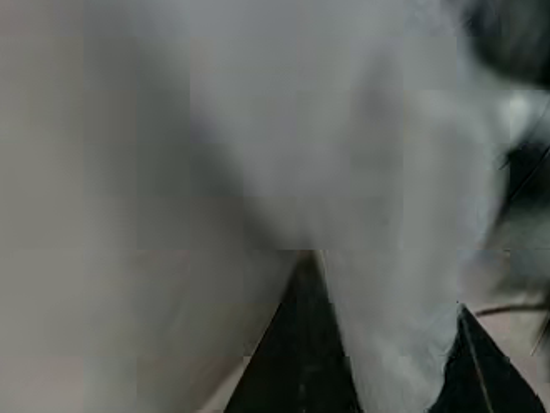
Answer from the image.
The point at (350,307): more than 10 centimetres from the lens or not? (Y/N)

N

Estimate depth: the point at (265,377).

6.5 centimetres

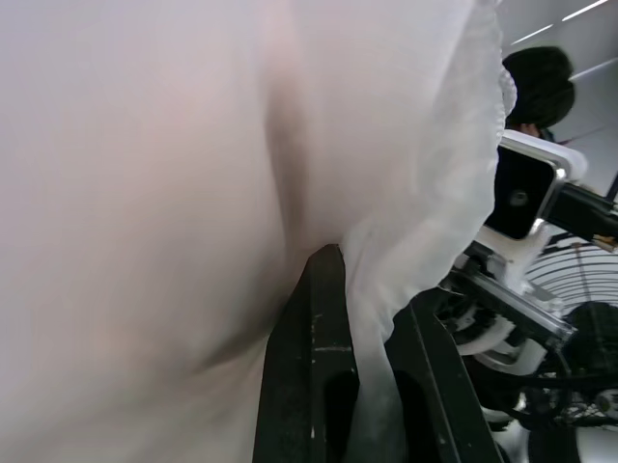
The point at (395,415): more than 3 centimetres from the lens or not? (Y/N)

Y

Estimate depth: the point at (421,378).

5.9 centimetres

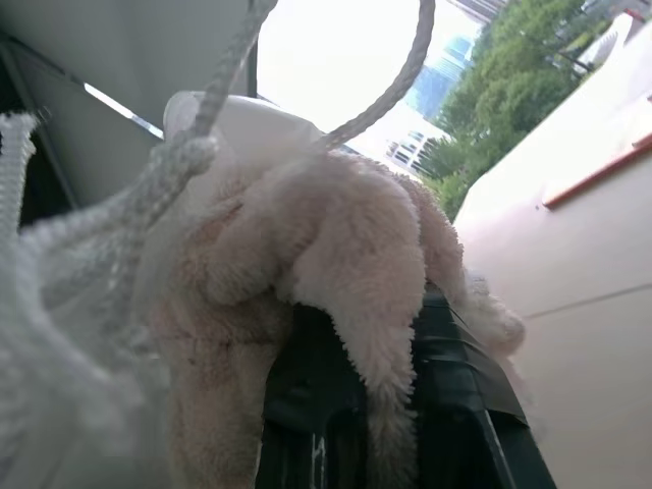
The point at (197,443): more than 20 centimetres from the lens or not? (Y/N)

N

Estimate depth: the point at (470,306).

10.5 centimetres

